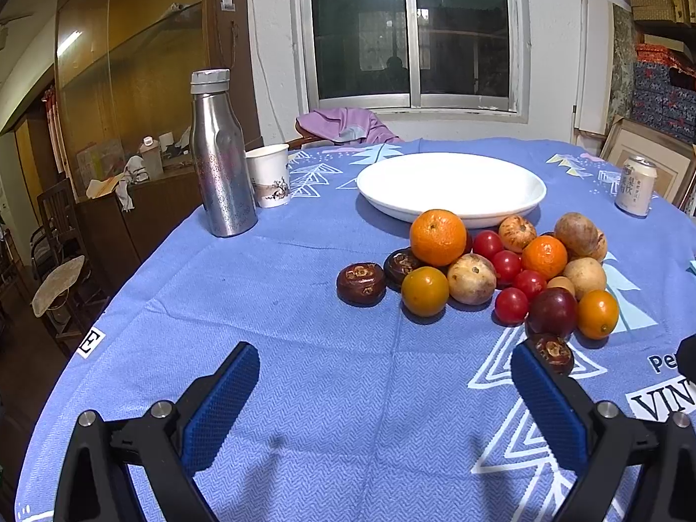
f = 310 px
Would `dist(the orange located at (x=437, y=231)) > dist(the paper cup)` evaluate to true, with dist measured from the camera? -> no
With one ping from a sonar on the camera, would it pick up the echo off the paper cup before the one off the dark wrinkled fruit located at (x=362, y=280)? -> no
From the viewpoint of someone facing the lens, which side is the orange located at (x=437, y=231) on when compared to the paper cup, left or right? -> left
To approach the paper cup from the side away from the orange located at (x=437, y=231), do I come in from the left or right, in the camera view? -> left
If a loop walks image rows from top to bottom, which of the dark wrinkled fruit located at (x=362, y=280) or the paper cup does it hit first? -> the paper cup
